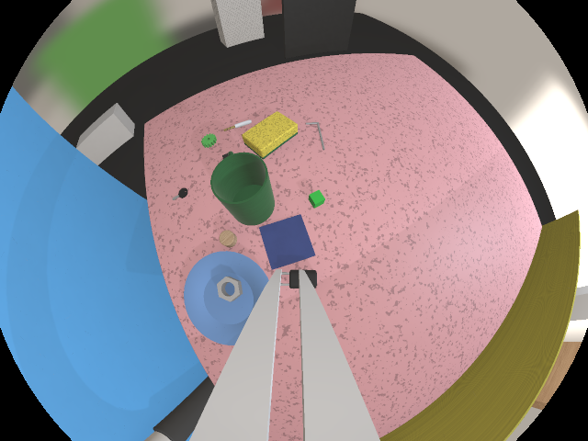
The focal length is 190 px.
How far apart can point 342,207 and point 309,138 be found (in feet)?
0.592

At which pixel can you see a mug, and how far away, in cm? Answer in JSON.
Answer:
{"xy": [243, 185], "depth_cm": 36.8}

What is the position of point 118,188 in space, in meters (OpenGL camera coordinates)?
(-0.732, 0.132, -0.568)

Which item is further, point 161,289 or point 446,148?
point 161,289

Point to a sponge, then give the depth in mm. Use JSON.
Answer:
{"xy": [270, 134], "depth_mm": 383}

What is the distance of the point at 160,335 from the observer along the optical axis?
473mm

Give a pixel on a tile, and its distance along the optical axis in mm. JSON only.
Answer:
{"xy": [287, 242], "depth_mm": 346}

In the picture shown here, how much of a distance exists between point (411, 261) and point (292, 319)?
254 millimetres

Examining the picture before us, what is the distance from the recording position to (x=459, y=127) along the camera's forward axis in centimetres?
46.4

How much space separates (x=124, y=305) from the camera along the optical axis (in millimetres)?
390

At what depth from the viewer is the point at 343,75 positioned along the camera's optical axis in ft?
1.674

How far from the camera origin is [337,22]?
1360 mm

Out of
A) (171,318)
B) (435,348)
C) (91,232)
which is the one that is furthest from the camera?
(171,318)

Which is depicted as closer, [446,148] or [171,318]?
[446,148]

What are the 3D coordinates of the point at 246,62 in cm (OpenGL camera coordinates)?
(-55.0, 184.1, -168.9)

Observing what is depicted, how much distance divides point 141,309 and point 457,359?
91.9 cm

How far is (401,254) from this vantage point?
1.114 ft

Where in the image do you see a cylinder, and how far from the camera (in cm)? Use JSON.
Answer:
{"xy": [228, 238], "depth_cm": 32.9}

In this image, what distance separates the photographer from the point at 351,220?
1.181ft

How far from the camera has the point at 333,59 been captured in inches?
21.68

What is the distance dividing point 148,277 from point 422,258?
871 millimetres

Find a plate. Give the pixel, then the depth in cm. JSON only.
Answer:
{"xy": [218, 310], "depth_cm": 30.6}

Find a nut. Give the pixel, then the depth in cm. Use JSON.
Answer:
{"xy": [223, 291], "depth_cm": 30.6}
